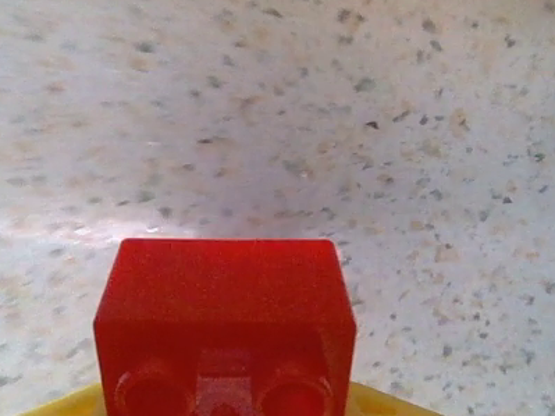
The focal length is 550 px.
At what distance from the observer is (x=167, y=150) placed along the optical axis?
4.41 inches

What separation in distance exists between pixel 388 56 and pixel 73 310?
0.093 metres

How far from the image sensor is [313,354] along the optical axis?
0.221 ft

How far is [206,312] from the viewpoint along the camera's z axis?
0.067 m

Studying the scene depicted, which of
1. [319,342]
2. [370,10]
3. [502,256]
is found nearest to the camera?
[319,342]

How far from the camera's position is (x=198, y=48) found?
0.337ft

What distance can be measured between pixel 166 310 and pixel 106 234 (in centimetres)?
6.0

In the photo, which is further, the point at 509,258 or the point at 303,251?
the point at 509,258

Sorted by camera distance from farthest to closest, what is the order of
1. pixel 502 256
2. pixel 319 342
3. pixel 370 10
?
pixel 502 256 > pixel 370 10 > pixel 319 342

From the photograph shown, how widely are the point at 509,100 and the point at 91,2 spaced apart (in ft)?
0.266

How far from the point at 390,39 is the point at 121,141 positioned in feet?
0.185

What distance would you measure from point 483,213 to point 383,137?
0.091 ft

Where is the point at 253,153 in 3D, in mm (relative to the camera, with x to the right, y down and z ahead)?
(-5, -11, 112)

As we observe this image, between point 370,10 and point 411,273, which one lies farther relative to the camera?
point 411,273

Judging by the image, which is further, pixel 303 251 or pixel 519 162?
pixel 519 162

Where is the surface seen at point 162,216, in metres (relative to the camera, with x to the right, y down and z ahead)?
(-0.026, 0.002, 0.119)

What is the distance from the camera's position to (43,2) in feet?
0.324

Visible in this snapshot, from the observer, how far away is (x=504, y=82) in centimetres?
10.6

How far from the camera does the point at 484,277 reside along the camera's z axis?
0.125 metres

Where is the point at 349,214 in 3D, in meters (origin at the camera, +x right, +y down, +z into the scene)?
(0.015, 0.002, 0.118)

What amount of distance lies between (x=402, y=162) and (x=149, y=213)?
55mm

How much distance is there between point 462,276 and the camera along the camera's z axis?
125mm

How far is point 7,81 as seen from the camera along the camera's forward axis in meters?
0.105
